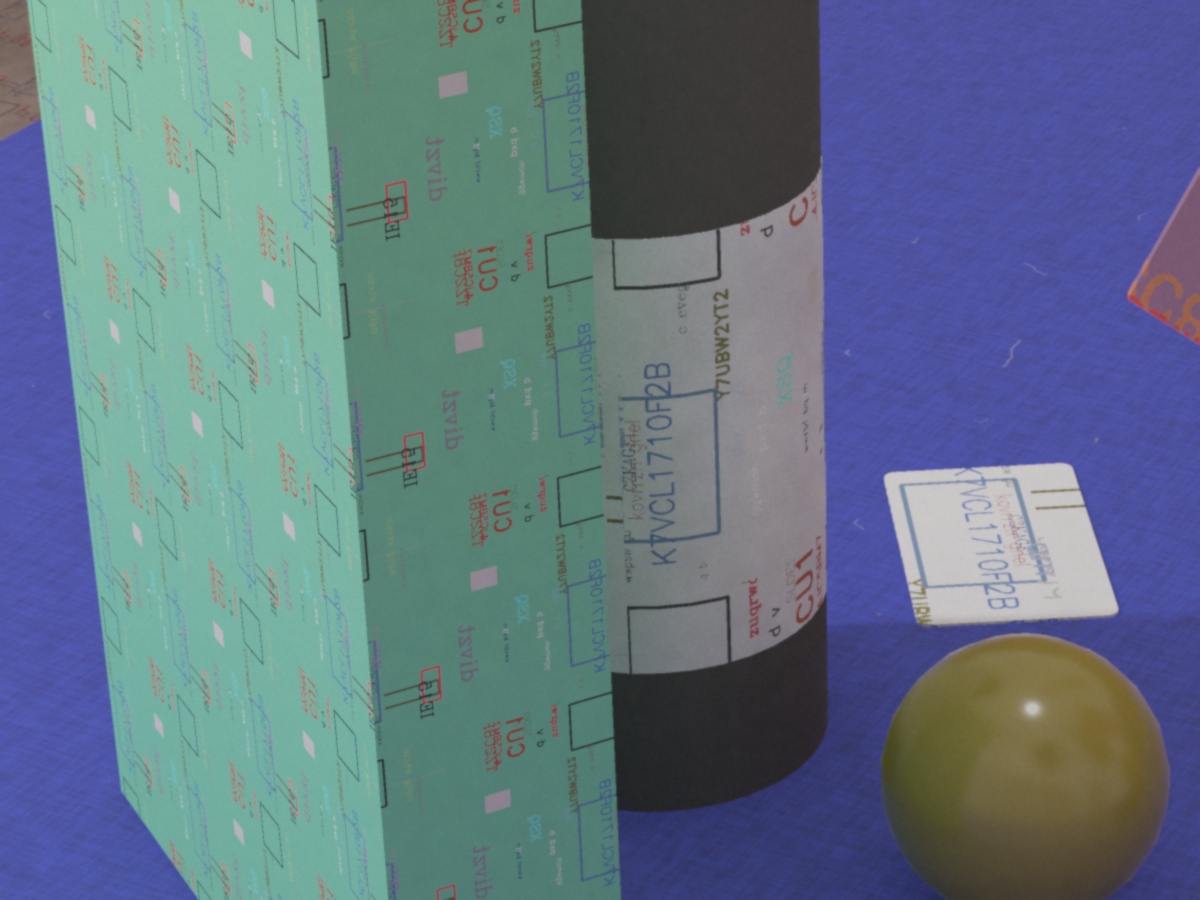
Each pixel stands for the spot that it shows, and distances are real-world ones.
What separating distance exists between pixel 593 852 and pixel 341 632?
0.251 ft

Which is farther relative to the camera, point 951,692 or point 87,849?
point 87,849

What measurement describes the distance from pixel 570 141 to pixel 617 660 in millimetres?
227

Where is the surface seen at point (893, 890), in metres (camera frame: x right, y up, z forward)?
(0.070, -0.105, 0.876)

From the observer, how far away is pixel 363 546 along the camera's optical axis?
0.707 meters

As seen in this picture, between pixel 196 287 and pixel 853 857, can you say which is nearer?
pixel 196 287

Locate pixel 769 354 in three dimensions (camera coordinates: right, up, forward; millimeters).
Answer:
(40, 22, 863)

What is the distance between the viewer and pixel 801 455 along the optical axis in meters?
0.886

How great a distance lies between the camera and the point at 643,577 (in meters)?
0.878

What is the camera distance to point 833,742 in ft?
3.065

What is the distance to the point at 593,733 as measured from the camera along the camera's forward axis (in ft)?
2.465

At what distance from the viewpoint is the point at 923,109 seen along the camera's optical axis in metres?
1.295

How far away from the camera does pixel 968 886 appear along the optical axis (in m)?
0.836

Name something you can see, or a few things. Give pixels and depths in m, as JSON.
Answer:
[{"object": "card", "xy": [998, 546], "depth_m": 1.018}]

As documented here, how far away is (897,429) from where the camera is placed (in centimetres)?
108.3

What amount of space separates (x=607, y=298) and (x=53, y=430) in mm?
309

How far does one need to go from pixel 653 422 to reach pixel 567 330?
0.501 feet

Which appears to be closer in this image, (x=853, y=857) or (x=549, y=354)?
(x=549, y=354)
